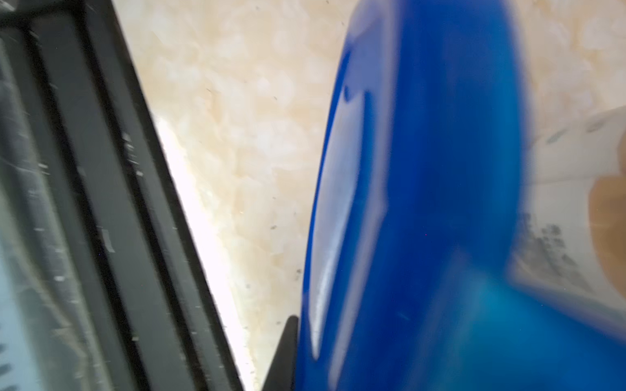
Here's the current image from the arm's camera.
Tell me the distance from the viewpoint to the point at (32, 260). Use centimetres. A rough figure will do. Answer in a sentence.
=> Along the camera's viewing axis, the point at (32, 260) is 16cm out.
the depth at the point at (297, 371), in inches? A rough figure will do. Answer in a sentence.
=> The point at (297, 371) appears at a camera distance of 3in.
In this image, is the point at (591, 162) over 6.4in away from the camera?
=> No.
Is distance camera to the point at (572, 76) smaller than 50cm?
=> Yes.
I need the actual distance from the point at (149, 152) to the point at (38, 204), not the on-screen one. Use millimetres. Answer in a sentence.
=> The distance from the point at (149, 152) to the point at (38, 204) is 66mm.
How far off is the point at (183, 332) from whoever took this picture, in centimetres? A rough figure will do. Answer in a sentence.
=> The distance between the lens and the point at (183, 332) is 17cm.
